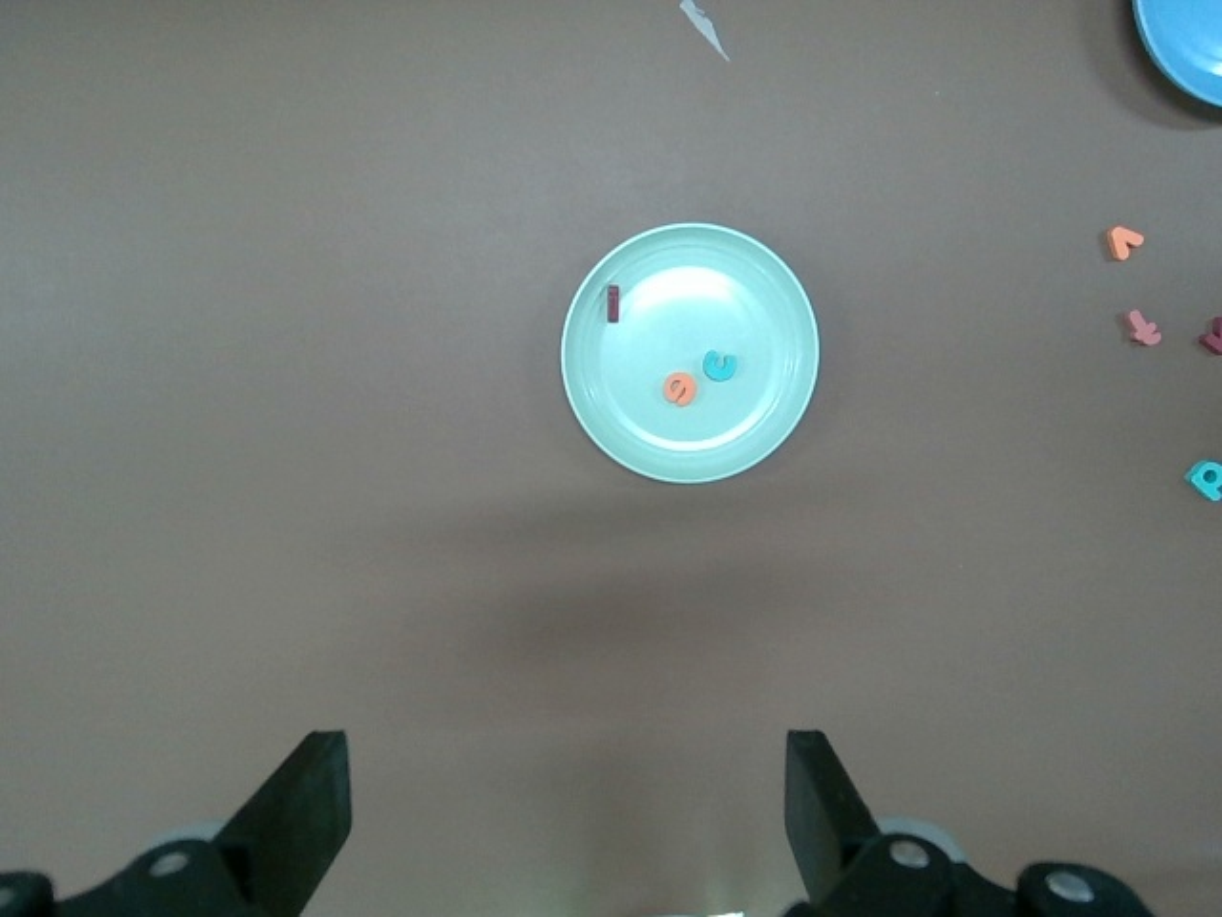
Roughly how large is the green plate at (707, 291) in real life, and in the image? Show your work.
True size ≈ 19.8 cm
Opposite edges: (690, 224), (690, 482)
Size in the image = 482 − 224 = 258 px
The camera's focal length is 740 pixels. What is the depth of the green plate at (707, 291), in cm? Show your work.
Distance from the camera = focal length × true size ÷ size in the image = 740 × 19.8 ÷ 258 = 56.8 cm
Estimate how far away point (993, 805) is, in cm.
65.9
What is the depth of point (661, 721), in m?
0.65
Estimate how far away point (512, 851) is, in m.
0.67
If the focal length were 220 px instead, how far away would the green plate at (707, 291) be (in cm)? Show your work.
Distance from the camera = focal length × true size ÷ size in the image = 220 × 19.8 ÷ 258 = 16.9 cm
